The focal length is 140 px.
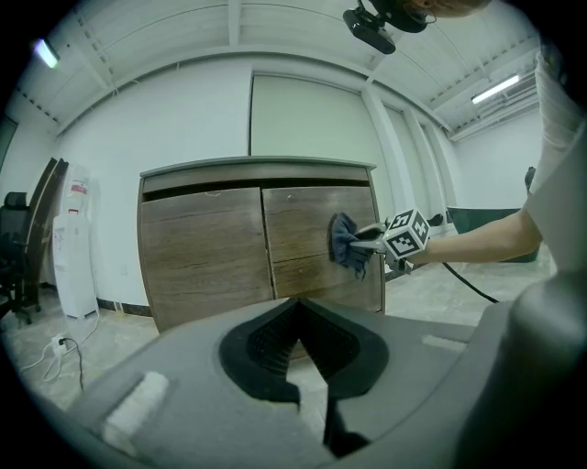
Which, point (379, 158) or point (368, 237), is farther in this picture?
point (379, 158)

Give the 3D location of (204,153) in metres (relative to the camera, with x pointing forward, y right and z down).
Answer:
(0.801, -0.636, -0.555)

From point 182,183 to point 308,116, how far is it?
4.743ft

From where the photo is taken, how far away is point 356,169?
1.372 ft

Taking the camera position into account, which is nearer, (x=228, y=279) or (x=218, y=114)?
(x=228, y=279)

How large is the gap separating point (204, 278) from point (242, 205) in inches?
8.34

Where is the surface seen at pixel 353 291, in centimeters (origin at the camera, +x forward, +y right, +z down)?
(39.2, 18.7, 19.0)

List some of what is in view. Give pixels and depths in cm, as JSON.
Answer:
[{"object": "cloth", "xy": [347, 245], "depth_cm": 37.5}]

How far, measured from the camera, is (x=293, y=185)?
0.375 m

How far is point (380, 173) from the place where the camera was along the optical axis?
1316mm

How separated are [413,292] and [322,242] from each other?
948 millimetres

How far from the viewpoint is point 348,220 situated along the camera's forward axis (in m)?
0.393

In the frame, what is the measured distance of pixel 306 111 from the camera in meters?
1.178

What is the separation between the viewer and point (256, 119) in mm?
1076

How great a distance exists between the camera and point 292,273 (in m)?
0.358

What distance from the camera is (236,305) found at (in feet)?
1.056

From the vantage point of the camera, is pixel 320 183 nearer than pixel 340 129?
Yes

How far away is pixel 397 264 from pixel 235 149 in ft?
3.618
